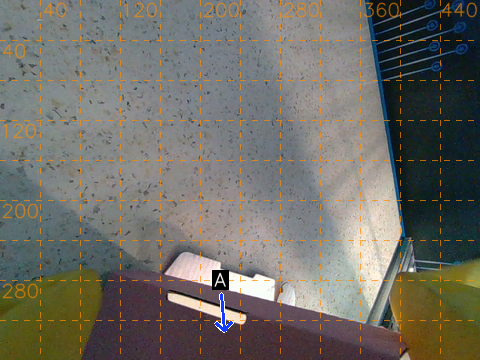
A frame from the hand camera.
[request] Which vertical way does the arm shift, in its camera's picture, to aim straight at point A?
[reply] down
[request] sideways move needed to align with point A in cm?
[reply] 0.6 left
